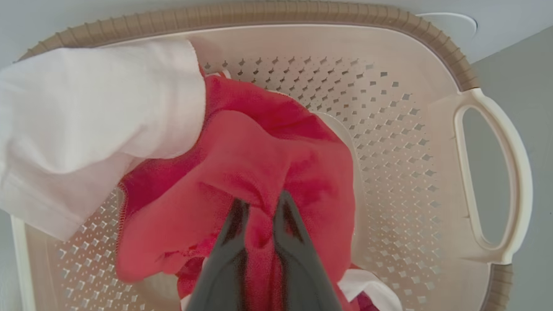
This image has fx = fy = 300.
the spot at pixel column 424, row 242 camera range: 211mm.
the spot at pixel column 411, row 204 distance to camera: 222mm.
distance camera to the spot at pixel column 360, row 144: 256mm.
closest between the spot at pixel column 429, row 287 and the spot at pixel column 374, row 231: The spot at pixel column 429, row 287.
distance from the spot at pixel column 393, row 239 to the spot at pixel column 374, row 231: 18mm.
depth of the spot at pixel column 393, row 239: 231mm.
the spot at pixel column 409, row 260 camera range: 217mm.
